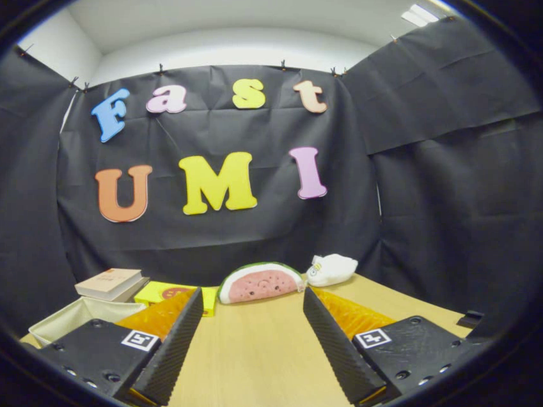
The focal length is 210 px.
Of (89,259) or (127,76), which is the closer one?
(89,259)

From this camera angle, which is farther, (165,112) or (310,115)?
(310,115)

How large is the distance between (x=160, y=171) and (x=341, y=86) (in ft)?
4.272

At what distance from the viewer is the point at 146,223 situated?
0.860 m

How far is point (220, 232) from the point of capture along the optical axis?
3.089 ft

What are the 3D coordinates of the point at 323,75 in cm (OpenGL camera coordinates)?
(38.7, 102.5, -113.8)

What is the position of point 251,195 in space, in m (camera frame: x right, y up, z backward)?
(-0.098, 0.045, -0.986)

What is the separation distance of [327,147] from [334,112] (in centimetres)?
28.6

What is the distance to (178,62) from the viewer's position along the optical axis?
0.964m

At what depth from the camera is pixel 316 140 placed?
1.058 metres

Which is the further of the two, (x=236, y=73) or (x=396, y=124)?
(x=236, y=73)

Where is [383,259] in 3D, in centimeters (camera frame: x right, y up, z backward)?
(67.8, -38.5, -106.8)

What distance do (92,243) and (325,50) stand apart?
223.9 cm

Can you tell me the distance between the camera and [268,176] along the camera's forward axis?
1.015m

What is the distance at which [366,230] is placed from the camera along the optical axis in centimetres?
106.1

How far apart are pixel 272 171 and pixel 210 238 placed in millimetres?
479

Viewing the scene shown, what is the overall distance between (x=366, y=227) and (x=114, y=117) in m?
1.681

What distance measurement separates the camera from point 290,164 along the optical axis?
3.390 ft

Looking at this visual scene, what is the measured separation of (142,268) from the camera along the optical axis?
81.5 cm

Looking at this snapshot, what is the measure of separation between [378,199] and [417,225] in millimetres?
312

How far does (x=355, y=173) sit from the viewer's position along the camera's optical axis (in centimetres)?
107.1
